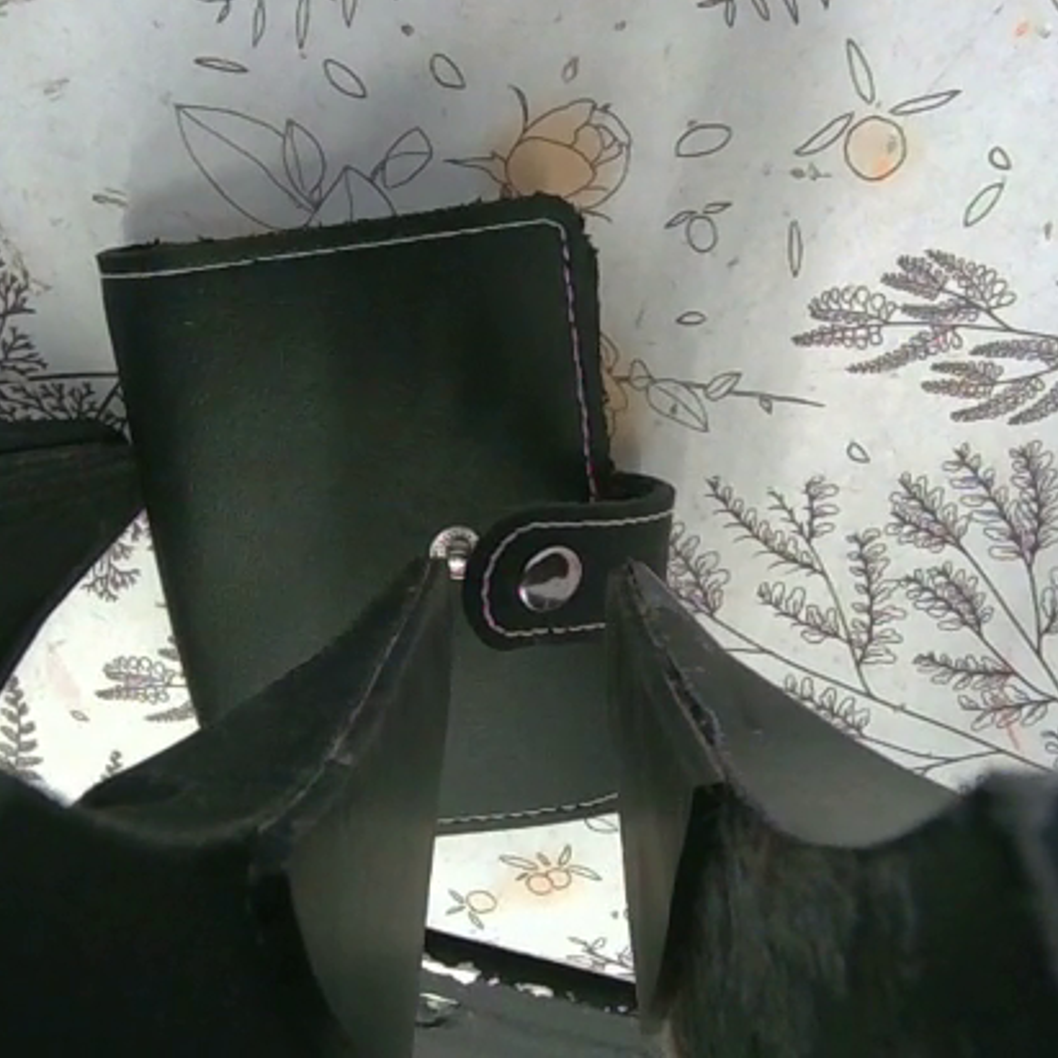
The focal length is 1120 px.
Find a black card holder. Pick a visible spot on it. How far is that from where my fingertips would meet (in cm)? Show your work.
Where the fingertips would meet: pixel (527, 589), depth: about 14.9 cm
Black card holder: pixel (359, 361), depth: about 16.4 cm
Forward = object depth - fingertip depth = 16.4 - 14.9 = 1.5 cm
Right of the fingertips: about -2.5 cm
Down from the fingertips: about -3.2 cm
Straight-line distance = sqrt(forward^2 + right^2 + down^2) = sqrt(1.5^2 + (-2.5)^2 + (-3.2)^2) = 4.3 cm
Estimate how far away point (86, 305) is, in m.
0.182
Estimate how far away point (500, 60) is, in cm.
16.5
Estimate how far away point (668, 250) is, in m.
0.174
